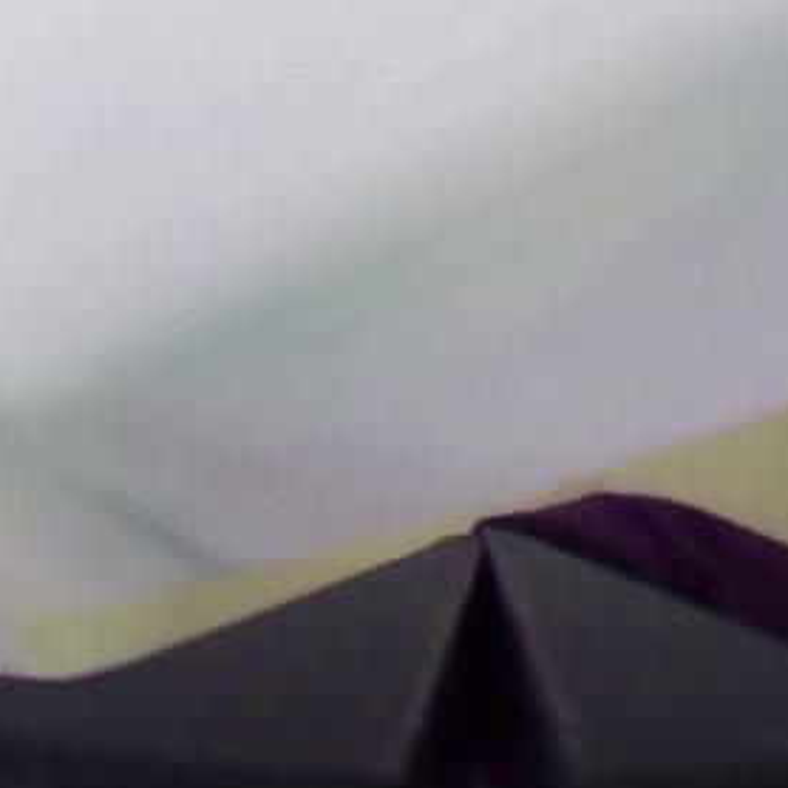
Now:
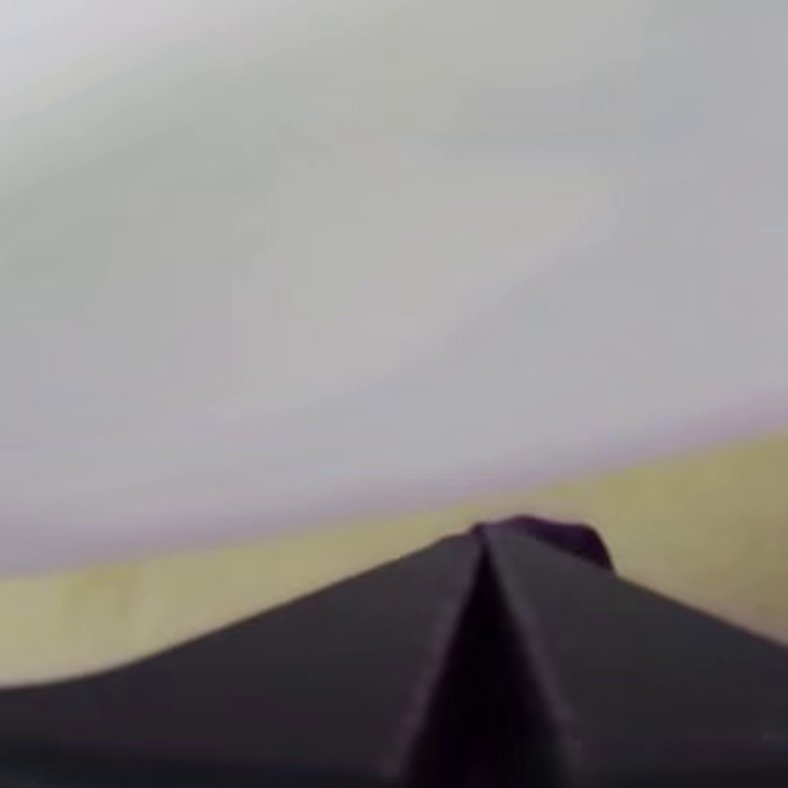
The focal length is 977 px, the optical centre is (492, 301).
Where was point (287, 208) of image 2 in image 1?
[714, 195]
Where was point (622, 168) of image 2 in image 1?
out of view
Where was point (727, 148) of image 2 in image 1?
out of view
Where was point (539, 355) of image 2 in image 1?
out of view
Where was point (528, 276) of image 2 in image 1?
out of view
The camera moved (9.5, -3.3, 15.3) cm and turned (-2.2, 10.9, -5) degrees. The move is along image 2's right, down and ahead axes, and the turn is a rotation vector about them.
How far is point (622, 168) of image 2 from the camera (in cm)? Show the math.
In image 1: out of view, so can't triangulate
Estimated depth ≈ 31.3 cm
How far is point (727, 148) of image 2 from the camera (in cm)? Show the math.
In image 1: out of view, so can't triangulate
Estimated depth ≈ 30.5 cm
